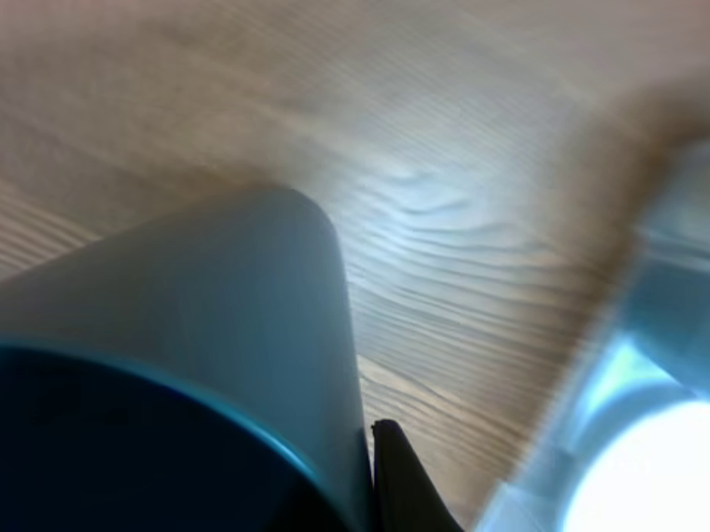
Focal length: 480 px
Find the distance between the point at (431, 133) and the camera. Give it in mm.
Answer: 287
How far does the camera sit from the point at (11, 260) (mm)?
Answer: 268
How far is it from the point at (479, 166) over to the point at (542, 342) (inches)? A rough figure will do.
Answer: 5
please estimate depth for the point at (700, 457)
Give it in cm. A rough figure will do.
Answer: 34
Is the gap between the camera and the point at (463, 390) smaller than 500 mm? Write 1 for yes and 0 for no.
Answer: 1
